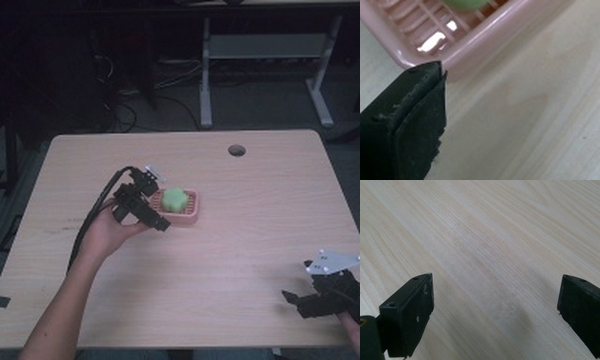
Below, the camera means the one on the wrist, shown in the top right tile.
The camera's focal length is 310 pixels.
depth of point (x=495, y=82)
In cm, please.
approximately 17.8 cm
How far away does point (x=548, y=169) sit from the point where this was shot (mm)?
approximately 173 mm
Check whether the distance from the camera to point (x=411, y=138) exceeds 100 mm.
no
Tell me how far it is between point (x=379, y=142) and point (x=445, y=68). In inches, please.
approximately 3.2 in
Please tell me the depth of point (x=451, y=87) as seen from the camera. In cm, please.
approximately 18.0 cm
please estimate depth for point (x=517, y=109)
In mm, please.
approximately 176 mm
